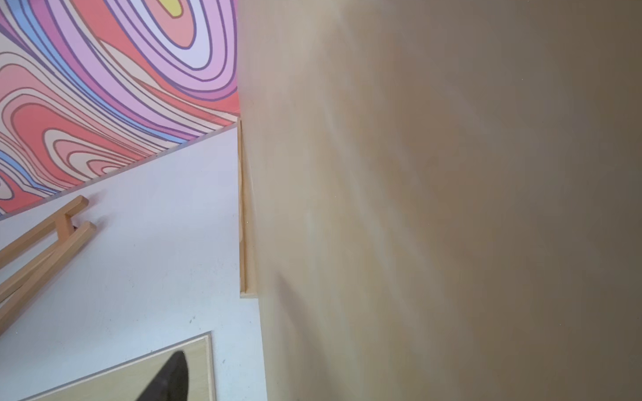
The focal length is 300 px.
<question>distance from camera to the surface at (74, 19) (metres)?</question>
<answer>0.366 metres</answer>
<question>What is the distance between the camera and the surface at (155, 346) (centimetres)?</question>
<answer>33.1 centimetres</answer>
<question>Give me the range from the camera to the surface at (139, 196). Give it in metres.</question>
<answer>0.472 metres</answer>
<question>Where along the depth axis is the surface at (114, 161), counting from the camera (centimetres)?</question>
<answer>53.5 centimetres</answer>
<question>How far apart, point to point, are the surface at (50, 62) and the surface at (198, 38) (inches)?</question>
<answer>8.9 inches</answer>
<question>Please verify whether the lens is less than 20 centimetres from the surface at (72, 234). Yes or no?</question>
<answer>no</answer>
